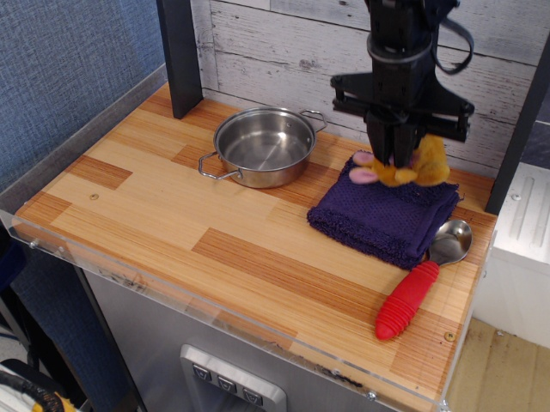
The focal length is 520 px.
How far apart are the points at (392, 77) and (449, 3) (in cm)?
5.5
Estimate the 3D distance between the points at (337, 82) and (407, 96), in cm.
5.8
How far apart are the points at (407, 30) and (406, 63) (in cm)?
2.1
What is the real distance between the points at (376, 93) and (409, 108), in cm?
2.5
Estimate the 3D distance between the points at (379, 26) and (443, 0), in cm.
3.9
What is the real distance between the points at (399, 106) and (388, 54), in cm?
4.6
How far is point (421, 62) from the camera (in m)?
0.339
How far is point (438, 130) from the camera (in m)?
0.368
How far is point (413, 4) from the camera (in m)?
0.294
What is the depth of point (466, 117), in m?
0.351
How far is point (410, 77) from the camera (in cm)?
33.5
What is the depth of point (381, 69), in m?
0.342
